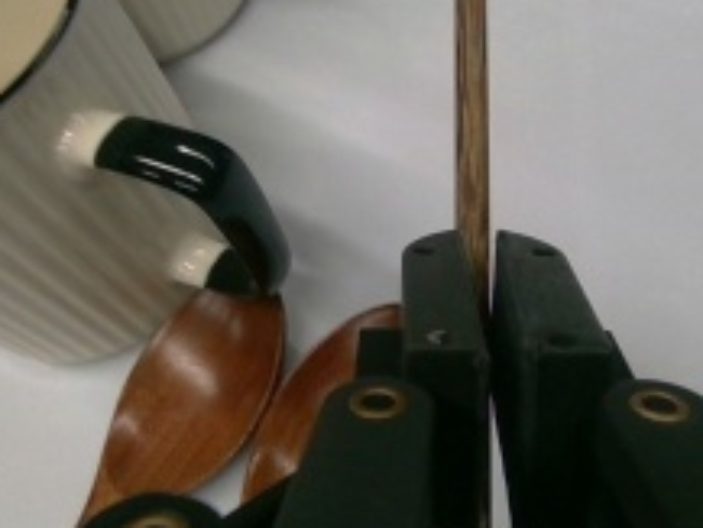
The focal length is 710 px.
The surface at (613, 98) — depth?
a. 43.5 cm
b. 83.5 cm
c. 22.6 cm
c
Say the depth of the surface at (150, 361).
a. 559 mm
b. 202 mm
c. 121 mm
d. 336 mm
b
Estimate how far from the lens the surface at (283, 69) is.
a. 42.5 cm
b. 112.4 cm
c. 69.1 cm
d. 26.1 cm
d
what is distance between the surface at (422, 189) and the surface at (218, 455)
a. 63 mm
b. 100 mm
b
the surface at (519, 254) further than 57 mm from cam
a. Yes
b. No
a
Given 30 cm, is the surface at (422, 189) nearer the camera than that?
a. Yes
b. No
a
